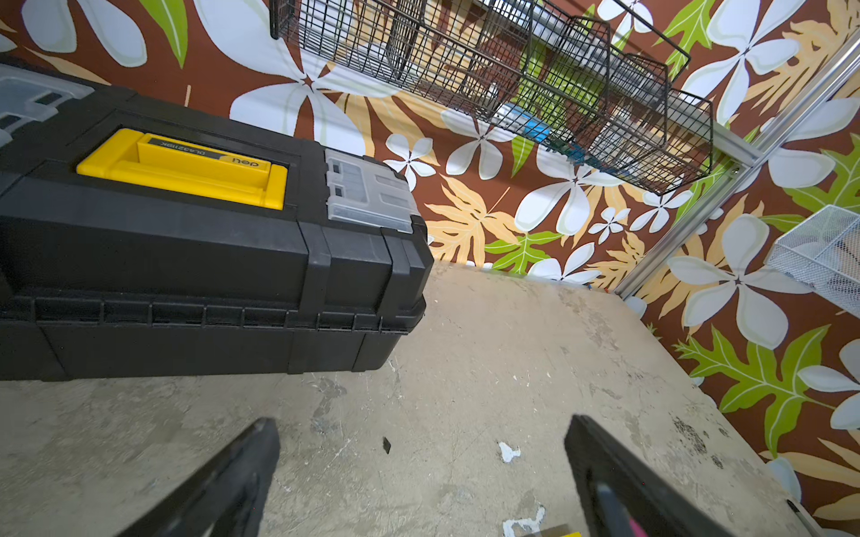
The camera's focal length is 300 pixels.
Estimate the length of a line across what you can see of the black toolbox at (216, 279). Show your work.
Physical size ~ 23.3 cm
Edge pixels: (216, 117), (216, 373)
Apparent size = 373 - 117 = 256 px
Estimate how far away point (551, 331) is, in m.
0.577
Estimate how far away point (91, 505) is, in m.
0.212
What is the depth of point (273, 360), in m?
0.303
